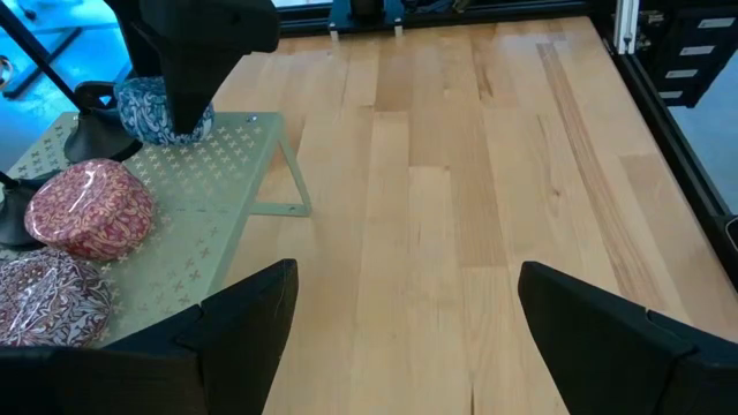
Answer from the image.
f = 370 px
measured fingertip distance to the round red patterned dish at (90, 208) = 21 cm
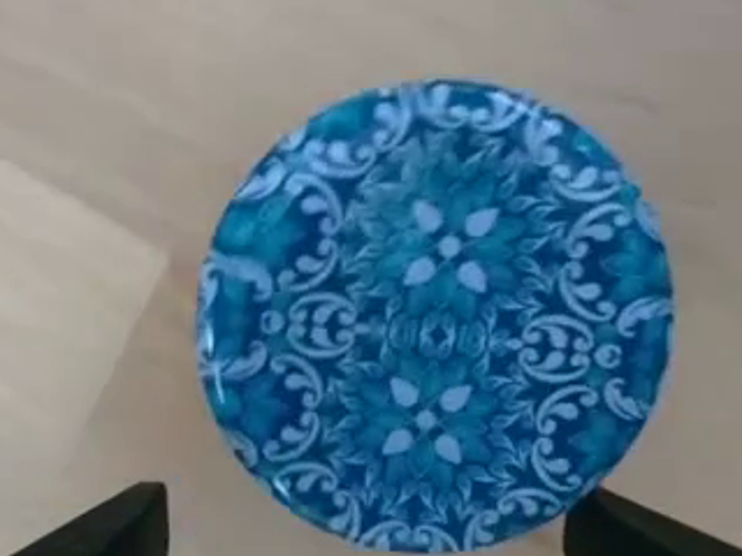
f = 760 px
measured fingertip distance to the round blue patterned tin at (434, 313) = 4 cm
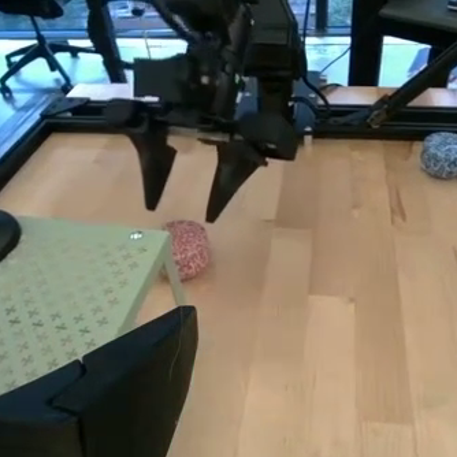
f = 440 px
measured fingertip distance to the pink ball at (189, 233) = 40 cm
